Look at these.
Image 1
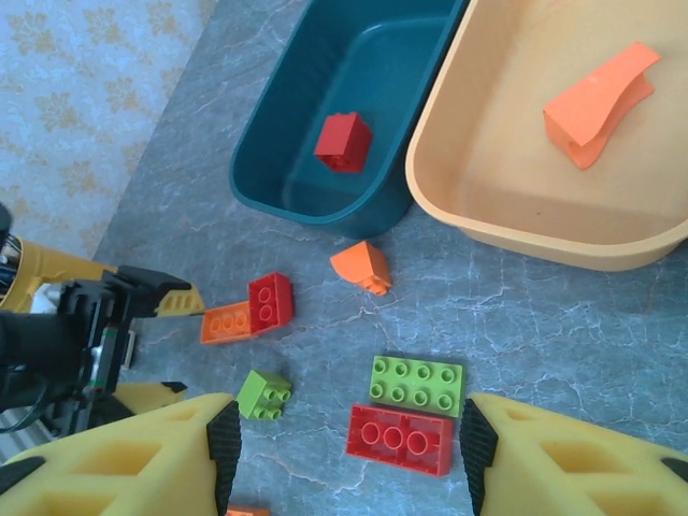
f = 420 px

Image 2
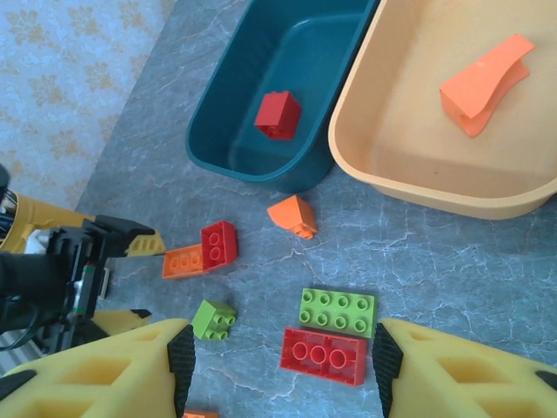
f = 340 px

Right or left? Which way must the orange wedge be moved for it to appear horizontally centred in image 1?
left
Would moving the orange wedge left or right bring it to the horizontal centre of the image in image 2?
left
